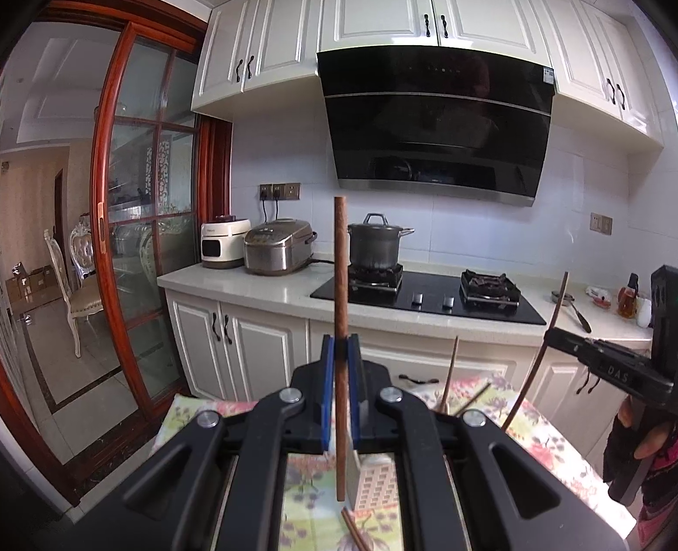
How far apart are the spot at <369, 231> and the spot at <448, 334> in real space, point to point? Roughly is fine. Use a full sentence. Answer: The 3D distance between the spot at <369, 231> and the spot at <448, 334> comes to 17 in.
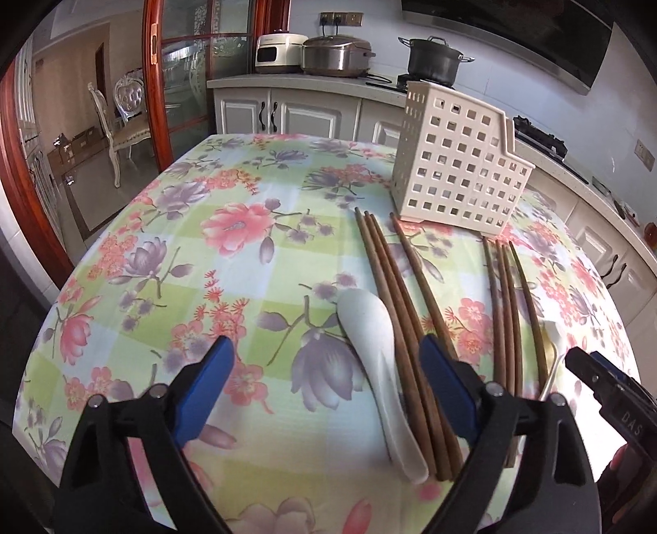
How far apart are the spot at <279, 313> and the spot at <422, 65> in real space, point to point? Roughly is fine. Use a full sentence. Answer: The 3D distance between the spot at <279, 313> and the spot at <422, 65> comes to 38 in.
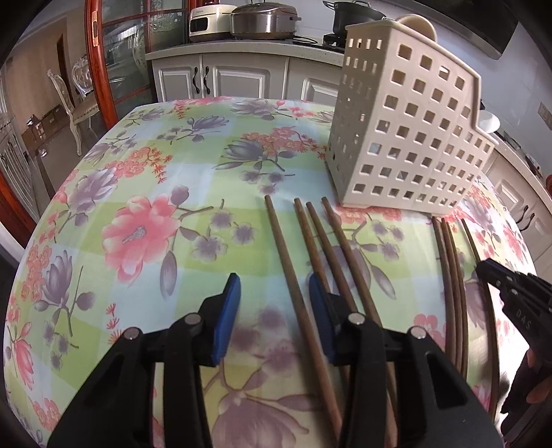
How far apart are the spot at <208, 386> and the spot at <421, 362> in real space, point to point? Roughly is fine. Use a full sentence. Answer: The 3D distance between the spot at <208, 386> and the spot at <421, 362> comes to 4 in.
